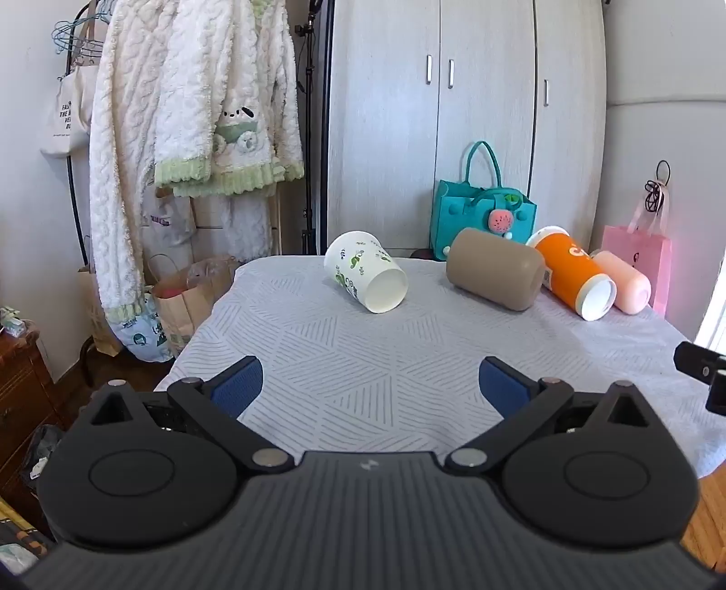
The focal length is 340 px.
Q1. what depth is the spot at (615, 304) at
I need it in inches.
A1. 14.9 inches.

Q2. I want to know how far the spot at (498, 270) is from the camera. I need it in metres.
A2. 0.349 metres.

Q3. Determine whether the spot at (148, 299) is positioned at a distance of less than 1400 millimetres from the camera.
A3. Yes.

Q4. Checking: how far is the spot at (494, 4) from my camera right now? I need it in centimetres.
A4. 77.6 centimetres.

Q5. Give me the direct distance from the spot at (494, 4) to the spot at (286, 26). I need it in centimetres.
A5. 67.7 centimetres.

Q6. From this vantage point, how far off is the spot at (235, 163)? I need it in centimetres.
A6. 66.6 centimetres.

